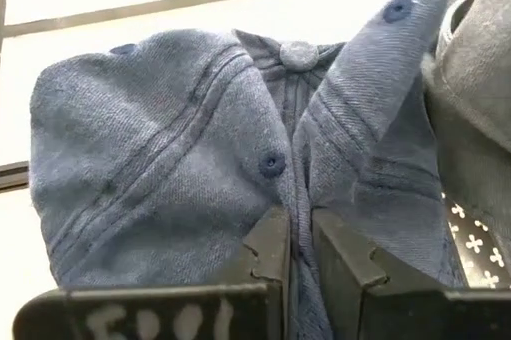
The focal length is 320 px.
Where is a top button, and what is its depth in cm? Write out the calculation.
Position in the image: (298, 53)
Endpoints: (280, 57), (318, 57)
Span in pixels = 318 − 280 = 38 px
True span ≈ 1.5 cm
Depth = focal length × true span / span in pixels = 320 × 1.5 / 38 = 12.6 cm
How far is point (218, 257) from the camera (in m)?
0.10
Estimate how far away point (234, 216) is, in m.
0.11
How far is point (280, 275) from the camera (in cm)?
6.3
